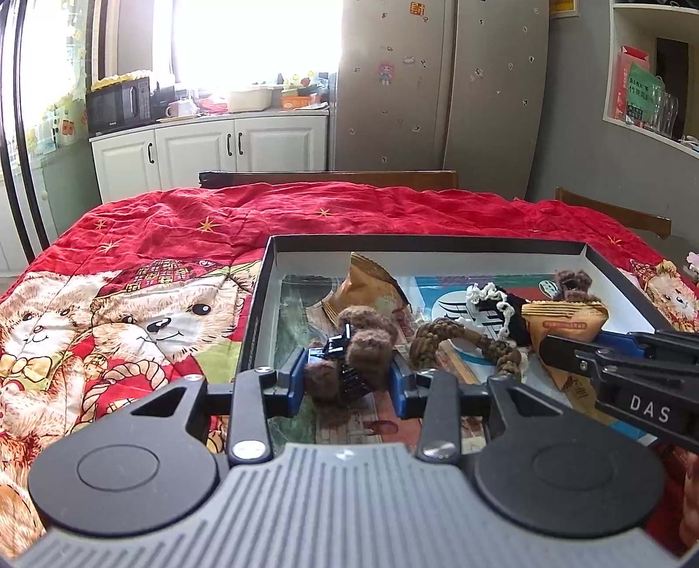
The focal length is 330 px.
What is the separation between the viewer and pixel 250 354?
0.157 m

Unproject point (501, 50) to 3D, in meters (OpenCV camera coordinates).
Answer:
(0.631, -0.924, 0.973)

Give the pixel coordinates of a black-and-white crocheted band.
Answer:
(494, 301)

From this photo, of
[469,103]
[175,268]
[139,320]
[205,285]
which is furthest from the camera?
[469,103]

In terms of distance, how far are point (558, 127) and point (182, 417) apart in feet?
5.209

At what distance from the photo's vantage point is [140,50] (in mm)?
1335

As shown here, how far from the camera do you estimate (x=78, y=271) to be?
254 mm

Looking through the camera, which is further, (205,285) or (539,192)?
(539,192)

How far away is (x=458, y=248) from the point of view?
0.265m

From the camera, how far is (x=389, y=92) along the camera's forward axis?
3.521 feet

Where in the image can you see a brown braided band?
(440, 336)

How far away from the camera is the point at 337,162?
1214mm

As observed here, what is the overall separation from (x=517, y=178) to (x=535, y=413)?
1498 mm

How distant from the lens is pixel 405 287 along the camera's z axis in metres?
0.249

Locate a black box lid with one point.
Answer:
(271, 262)

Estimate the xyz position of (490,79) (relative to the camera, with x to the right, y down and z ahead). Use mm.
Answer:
(584, -803, 1046)

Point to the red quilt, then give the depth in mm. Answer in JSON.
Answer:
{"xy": [175, 244], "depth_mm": 304}

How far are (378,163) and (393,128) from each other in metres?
0.155

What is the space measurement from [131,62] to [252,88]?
96.2cm

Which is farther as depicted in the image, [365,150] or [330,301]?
[365,150]

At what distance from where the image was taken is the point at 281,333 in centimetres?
20.3
